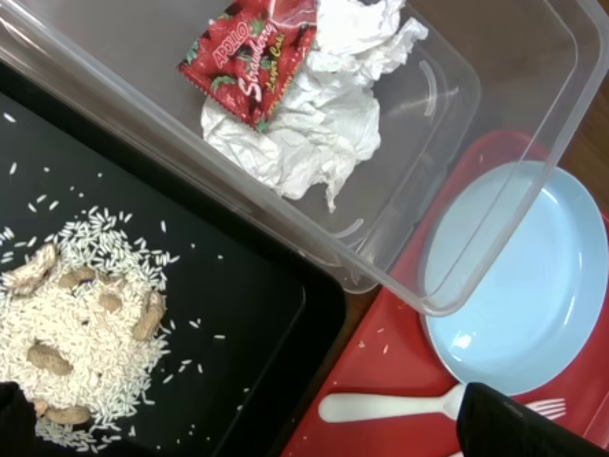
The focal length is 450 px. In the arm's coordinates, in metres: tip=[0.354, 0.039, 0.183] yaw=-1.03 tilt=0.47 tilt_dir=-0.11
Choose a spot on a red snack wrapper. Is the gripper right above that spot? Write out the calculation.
Red snack wrapper: pixel (243, 59)
Where the gripper would land: (154, 276)
Offset right in the picture ≈ 0.048 m
Offset up in the picture ≈ 0.126 m
Picture right, in the arm's axes = (cos(yaw), sin(yaw)) = (cos(-1.03), sin(-1.03)) = (0.515, -0.857)
Picture up, in the arm's axes = (-sin(yaw), cos(yaw)) = (0.857, 0.515)
Move = offset right × picture right + offset up × picture up = 0.048 × (0.515, -0.857) + 0.126 × (0.857, 0.515) = (0.133, 0.024) m
New position = tip + move = (0.354, 0.039) + (0.133, 0.024) = (0.487, 0.063) m
Length of the move = √(0.133² + 0.024²) = 0.135 m
Lined up (within 0.02 m)? 0.135 ≥ 0.02, so no
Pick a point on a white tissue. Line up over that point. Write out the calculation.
White tissue: pixel (320, 137)
Where the gripper would land: (154, 276)
Offset right in the picture ≈ 0.103 m
Offset up in the picture ≈ 0.088 m
Picture right, in the arm's axes = (cos(yaw), sin(yaw)) = (cos(-1.03), sin(-1.03)) = (0.515, -0.857)
Picture up, in the arm's axes = (-sin(yaw), cos(yaw)) = (0.857, 0.515)
Move = offset right × picture right + offset up × picture up = 0.103 × (0.515, -0.857) + 0.088 × (0.857, 0.515) = (0.128, -0.043) m
New position = tip + move = (0.354, 0.039) + (0.128, -0.043) = (0.482, -0.004) m
Length of the move = √(0.128² + (-0.043)²) = 0.135 m
Lined up before moving (within 0.02 m)? 0.135 ≥ 0.02, so no
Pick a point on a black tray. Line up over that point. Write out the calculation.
Black tray: pixel (262, 299)
Where the gripper would land: (154, 276)
Offset right in the picture ≈ 0.073 m
Offset up in the picture ≈ -0.019 m
Picture right, in the arm's axes = (cos(yaw), sin(yaw)) = (cos(-1.03), sin(-1.03)) = (0.515, -0.857)
Picture up, in the arm's axes = (-sin(yaw), cos(yaw)) = (0.857, 0.515)
Move = offset right × picture right + offset up × picture up = 0.073 × (0.515, -0.857) + (-0.019) × (0.857, 0.515) = (0.021, -0.072) m
New position = tip + move = (0.354, 0.039) + (0.021, -0.072) = (0.375, -0.033) m
Length of the move = √(0.021² + (-0.072)²) = 0.075 m
Lined up before moving (within 0.02 m)? 0.075 ≥ 0.02, so no
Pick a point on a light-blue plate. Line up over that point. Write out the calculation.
Light-blue plate: pixel (509, 341)
Where the gripper would land: (154, 276)
Offset right in the picture ≈ 0.292 m
Offset up in the picture ≈ -0.066 m
Picture right, in the arm's axes = (cos(yaw), sin(yaw)) = (cos(-1.03), sin(-1.03)) = (0.515, -0.857)
Picture up, in the arm's axes = (-sin(yaw), cos(yaw)) = (0.857, 0.515)
Move = offset right × picture right + offset up × picture up = 0.292 × (0.515, -0.857) + (-0.066) × (0.857, 0.515) = (0.094, -0.284) m
New position = tip + move = (0.354, 0.039) + (0.094, -0.284) = (0.448, -0.245) m
Length of the move = √(0.094² + (-0.284)²) = 0.299 m
Lined up before moving (within 0.02 m)? 0.299 ≥ 0.02, so no
